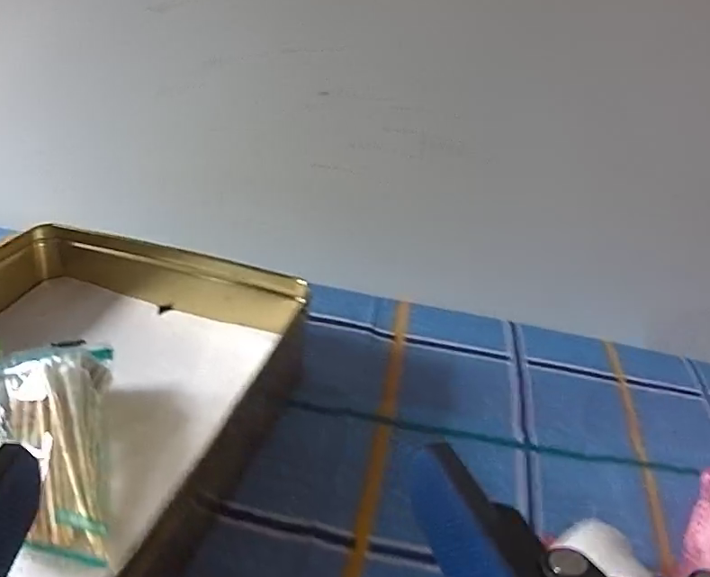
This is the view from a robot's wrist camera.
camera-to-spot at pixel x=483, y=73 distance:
0.314 m
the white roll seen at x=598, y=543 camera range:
0.178 m
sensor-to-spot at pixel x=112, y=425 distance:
0.241 m
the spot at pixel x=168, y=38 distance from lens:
0.324 m
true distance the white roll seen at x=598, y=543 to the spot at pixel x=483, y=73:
0.260 m
